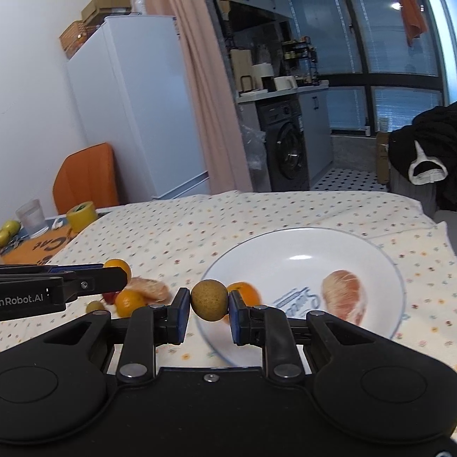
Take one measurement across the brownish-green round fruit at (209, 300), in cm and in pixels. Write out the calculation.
Real span ≈ 2.3 cm
Edges: (209, 279), (209, 321)
Apparent span = 321 - 279 = 42 px
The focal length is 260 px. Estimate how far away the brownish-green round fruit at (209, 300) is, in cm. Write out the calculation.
Distance = focal length × real span / apparent span = 260 × 2.3 / 42 = 14.2 cm
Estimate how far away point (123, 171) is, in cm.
118.4
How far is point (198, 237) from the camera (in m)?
0.439
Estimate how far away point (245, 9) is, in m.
1.403
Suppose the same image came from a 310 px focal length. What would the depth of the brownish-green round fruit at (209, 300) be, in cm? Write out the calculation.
Distance = focal length × real span / apparent span = 310 × 2.3 / 42 = 17.0 cm
